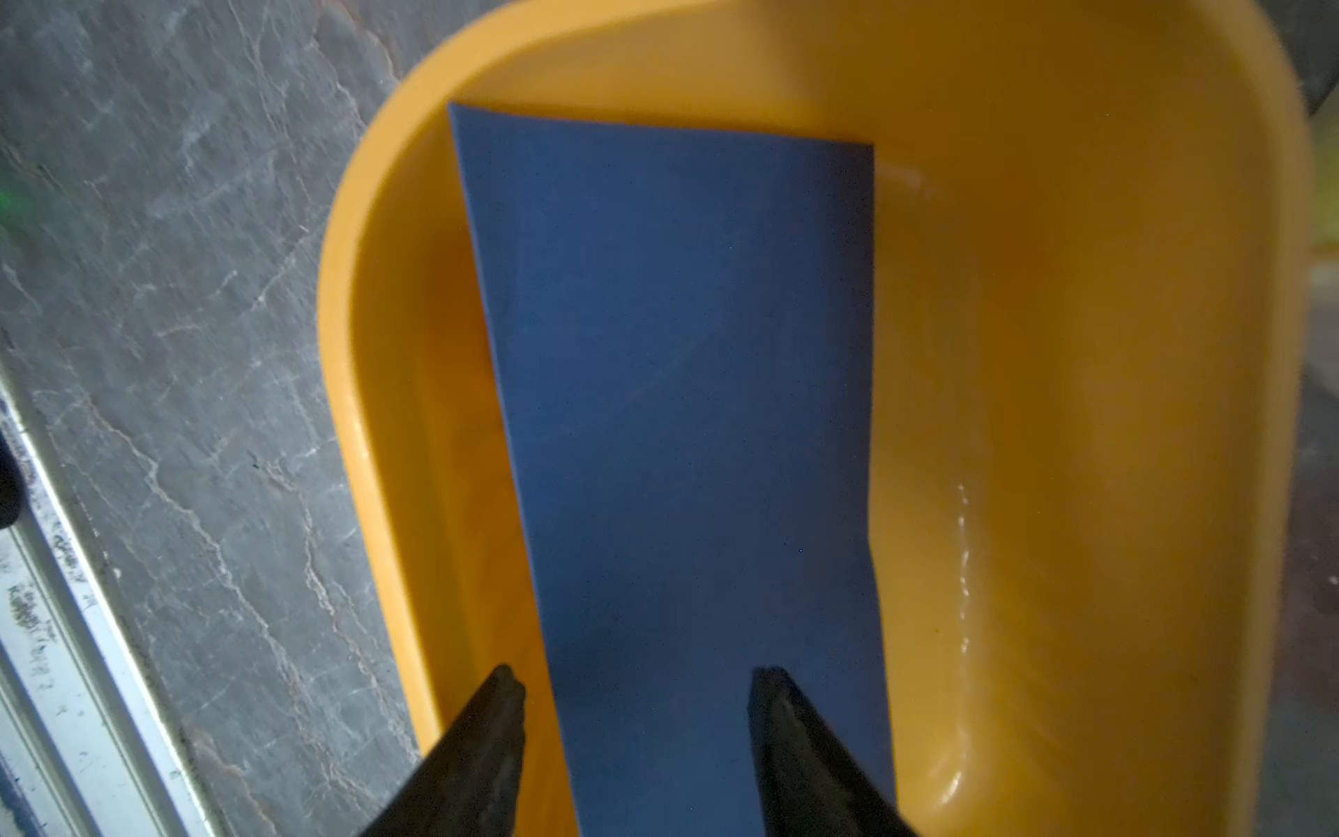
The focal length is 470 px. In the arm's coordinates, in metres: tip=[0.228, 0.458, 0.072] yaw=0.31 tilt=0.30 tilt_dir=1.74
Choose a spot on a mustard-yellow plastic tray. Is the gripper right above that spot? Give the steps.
Mustard-yellow plastic tray: pixel (1132, 495)
Going straight down, the gripper lands at: (643, 553)
Gap right in the picture ≈ 0.107 m
Gap up in the picture ≈ 0.034 m
Picture right, in the arm's axes = (cos(yaw), sin(yaw)) = (cos(0.31), sin(0.31)) = (0.952, 0.305)
Picture up, in the arm's axes = (-sin(yaw), cos(yaw)) = (-0.305, 0.952)
Move = gap right * picture right + gap up * picture up = 0.107 * (0.952, 0.305) + 0.034 * (-0.305, 0.952) = (0.091, 0.065) m
Target = tip + move = (0.228, 0.458) + (0.091, 0.065) = (0.319, 0.523) m
Distance to move = sqrt(0.091^2 + 0.065^2) = 0.112 m
Lined up (within 0.02 m)? 0.112 >= 0.02, so no
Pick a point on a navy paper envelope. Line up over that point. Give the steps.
Navy paper envelope: pixel (676, 254)
Going straight down, the gripper lands at: (643, 553)
Gap right in the picture ≈ 0.005 m
Gap up in the picture ≈ 0.080 m
Picture right, in the arm's axes = (cos(yaw), sin(yaw)) = (cos(0.31), sin(0.31)) = (0.952, 0.305)
Picture up, in the arm's axes = (-sin(yaw), cos(yaw)) = (-0.305, 0.952)
Move = gap right * picture right + gap up * picture up = 0.005 * (0.952, 0.305) + 0.080 * (-0.305, 0.952) = (-0.020, 0.078) m
Target = tip + move = (0.228, 0.458) + (-0.020, 0.078) = (0.208, 0.536) m
Distance to move = sqrt((-0.020)^2 + 0.078^2) = 0.081 m
Already lined up (within 0.02 m)? 0.081 >= 0.02, so no
